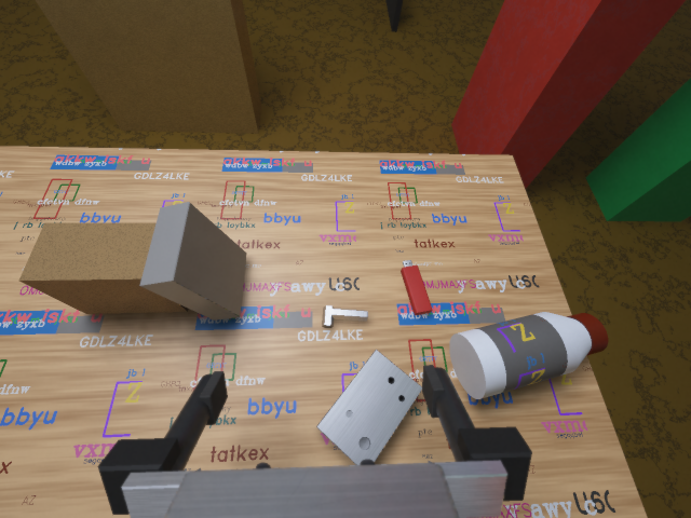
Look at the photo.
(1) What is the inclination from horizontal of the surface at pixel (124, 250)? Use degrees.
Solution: 0
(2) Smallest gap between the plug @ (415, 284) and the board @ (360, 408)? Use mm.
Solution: 47
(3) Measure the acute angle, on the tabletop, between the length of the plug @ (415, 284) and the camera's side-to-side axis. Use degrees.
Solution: 78
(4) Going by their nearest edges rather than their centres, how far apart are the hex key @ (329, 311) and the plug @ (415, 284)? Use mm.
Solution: 37
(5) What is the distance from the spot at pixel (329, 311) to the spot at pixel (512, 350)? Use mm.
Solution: 131
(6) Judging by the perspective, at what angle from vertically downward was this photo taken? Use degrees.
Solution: 28
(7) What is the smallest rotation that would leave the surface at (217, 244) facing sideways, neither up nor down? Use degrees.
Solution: 18
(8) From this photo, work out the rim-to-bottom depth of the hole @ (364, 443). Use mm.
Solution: 6
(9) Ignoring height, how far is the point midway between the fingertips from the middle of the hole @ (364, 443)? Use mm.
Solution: 40
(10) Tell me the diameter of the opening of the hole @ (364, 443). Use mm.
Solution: 7
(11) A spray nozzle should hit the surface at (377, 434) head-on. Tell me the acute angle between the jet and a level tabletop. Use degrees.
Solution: 90
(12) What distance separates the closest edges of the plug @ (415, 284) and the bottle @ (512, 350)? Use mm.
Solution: 28
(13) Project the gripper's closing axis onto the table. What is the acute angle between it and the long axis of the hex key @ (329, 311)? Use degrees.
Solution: 4
